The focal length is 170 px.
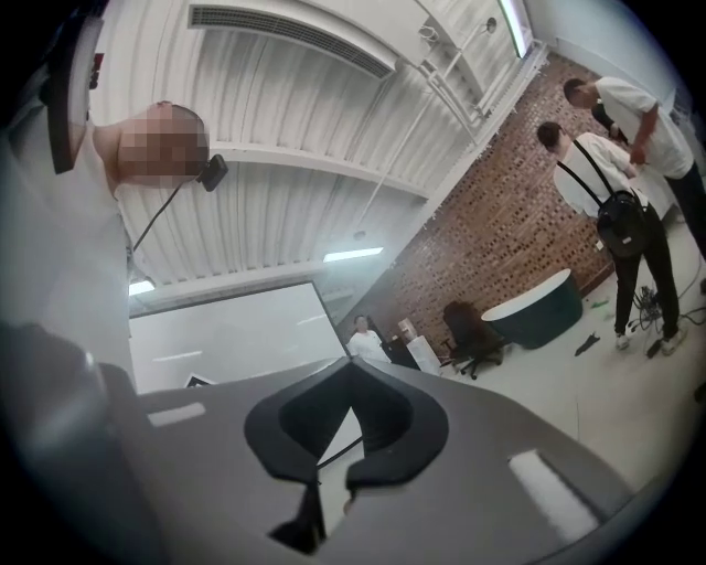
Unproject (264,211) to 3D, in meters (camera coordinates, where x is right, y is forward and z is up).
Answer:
(-0.972, 1.598, 0.730)

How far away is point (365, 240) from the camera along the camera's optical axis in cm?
305.4

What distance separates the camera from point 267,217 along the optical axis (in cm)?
168.7

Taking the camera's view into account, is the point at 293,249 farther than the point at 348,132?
Yes

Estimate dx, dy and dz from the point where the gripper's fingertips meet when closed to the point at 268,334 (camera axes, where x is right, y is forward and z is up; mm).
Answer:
(-388, 592, -205)

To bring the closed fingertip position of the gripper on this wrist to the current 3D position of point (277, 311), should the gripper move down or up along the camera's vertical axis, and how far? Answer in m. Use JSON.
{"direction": "down", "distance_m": 0.111}

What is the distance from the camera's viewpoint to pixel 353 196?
80.78 inches

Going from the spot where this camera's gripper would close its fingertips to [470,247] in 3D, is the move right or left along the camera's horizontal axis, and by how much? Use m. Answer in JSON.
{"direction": "right", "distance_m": 1.729}

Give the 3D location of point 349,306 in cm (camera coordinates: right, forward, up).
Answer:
(-15.8, 498.8, -82.6)

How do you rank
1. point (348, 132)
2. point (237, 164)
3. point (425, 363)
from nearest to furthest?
point (237, 164)
point (348, 132)
point (425, 363)

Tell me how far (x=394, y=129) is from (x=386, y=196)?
97.7cm

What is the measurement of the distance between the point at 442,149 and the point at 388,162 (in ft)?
3.317

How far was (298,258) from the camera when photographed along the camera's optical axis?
2.541 metres

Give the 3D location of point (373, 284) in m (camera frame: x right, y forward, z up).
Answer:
(0.456, 3.962, -0.124)

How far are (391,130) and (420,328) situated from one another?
10.581 ft

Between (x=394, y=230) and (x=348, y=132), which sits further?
(x=394, y=230)

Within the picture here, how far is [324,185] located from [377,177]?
60.5 centimetres

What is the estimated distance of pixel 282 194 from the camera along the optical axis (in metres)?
1.560

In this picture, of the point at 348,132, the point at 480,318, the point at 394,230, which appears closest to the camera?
the point at 348,132

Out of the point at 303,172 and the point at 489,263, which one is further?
the point at 489,263

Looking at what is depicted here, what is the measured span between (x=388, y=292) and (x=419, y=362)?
61.65 inches

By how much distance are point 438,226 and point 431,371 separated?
2527mm

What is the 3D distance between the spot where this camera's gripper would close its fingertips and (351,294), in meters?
4.523

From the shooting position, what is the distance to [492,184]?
1708 millimetres

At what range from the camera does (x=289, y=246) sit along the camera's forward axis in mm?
2239

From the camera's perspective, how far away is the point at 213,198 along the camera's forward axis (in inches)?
46.23

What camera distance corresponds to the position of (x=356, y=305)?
4.663 metres
